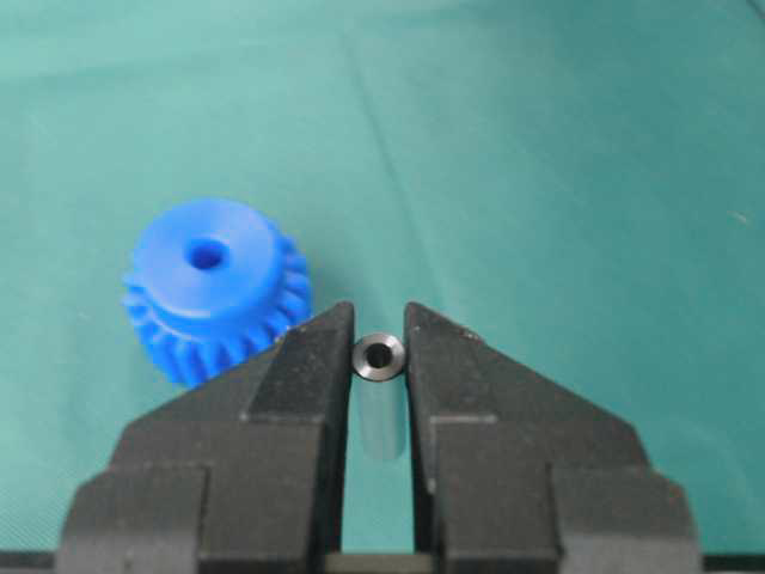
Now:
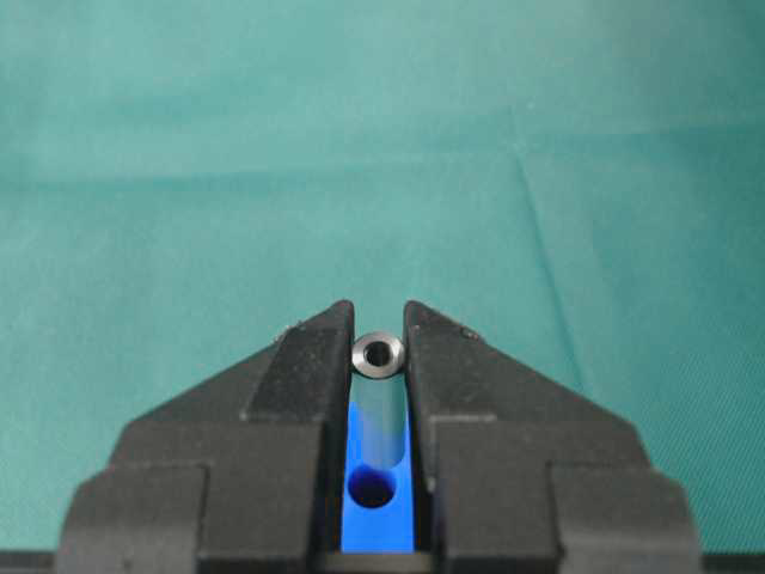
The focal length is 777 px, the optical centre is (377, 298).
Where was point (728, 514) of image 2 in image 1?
[525, 282]
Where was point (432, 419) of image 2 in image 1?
on the gripper
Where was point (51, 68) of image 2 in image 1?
out of view
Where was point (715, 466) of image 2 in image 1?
[515, 249]
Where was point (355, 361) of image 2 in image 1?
moved
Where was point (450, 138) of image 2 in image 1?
[291, 26]
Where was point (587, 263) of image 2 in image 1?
[410, 111]
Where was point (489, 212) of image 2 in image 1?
[326, 79]
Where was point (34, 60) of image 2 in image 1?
out of view
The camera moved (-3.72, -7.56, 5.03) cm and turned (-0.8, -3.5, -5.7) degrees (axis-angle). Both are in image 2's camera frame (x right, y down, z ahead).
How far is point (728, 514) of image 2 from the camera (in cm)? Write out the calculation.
Match in image 1: (525, 282)
Lens distortion: small
Corrected for the turn = (525, 282) rotated by (0.8, 3.5, 5.7) degrees = (576, 288)
Parallax in y = 288 - 514 = -226 px
Pixels from centre = 288 - 298 = -10 px
Depth = (focal length · move down - pixels from centre · move ahead) / parallax = (777 · (-7.56) - (-10) · 5.03) / (-226) = (-5874.12 - (-50.3)) / (-226) = -5823.82 / (-226) = 25.8 cm
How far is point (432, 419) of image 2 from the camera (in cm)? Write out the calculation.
Match in image 1: it moves with the camera, so can't triangulate
Estimated depth ≈ 10.6 cm
